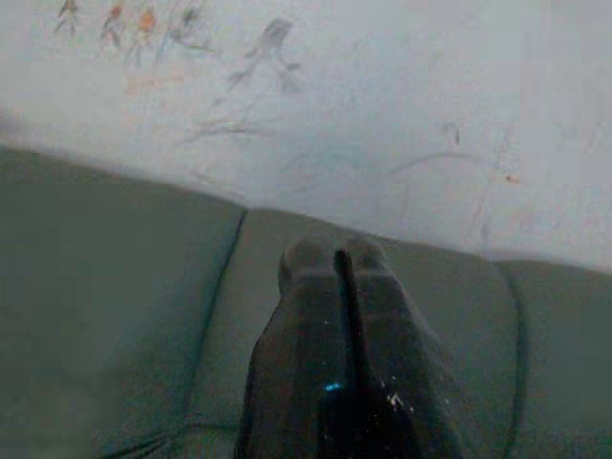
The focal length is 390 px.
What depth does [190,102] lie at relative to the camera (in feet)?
2.231

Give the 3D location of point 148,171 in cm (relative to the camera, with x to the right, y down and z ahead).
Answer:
(-29.4, -10.6, 69.9)

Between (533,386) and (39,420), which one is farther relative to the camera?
(533,386)

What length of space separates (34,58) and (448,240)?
0.804 m

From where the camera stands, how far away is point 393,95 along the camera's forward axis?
0.694m

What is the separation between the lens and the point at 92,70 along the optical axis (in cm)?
66.0

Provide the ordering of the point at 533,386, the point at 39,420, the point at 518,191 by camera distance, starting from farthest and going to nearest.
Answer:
the point at 518,191 → the point at 533,386 → the point at 39,420

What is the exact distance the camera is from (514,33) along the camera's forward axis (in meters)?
0.681

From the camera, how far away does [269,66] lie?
2.214ft

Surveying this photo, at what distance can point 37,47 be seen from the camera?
25.52 inches

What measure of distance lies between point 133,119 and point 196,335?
39.9 centimetres

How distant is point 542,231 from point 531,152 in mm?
154

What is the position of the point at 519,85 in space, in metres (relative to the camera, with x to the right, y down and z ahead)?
(0.382, -0.264, 0.699)

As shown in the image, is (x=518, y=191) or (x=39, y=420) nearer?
(x=39, y=420)

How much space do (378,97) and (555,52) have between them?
1.081 feet

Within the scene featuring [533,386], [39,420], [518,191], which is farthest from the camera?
[518,191]

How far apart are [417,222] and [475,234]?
0.117 m

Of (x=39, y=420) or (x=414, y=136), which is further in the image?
(x=414, y=136)

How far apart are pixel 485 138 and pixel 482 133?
0.011 metres

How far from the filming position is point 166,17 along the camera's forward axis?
0.648m

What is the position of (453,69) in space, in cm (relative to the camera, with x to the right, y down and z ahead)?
(25.8, -28.9, 68.9)

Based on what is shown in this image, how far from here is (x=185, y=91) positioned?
676 millimetres

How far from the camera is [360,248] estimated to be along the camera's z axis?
0.091m
